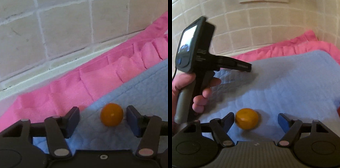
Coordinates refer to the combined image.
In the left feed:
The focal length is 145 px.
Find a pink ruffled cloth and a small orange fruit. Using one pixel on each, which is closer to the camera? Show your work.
Pink ruffled cloth: pixel (71, 89), depth ≈ 18.7 cm
Small orange fruit: pixel (111, 114), depth ≈ 13.9 cm
Comparison: 13.9 < 18.7
Closer to the camera: small orange fruit
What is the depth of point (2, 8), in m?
0.118
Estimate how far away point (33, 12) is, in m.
0.145
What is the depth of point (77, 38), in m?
0.199
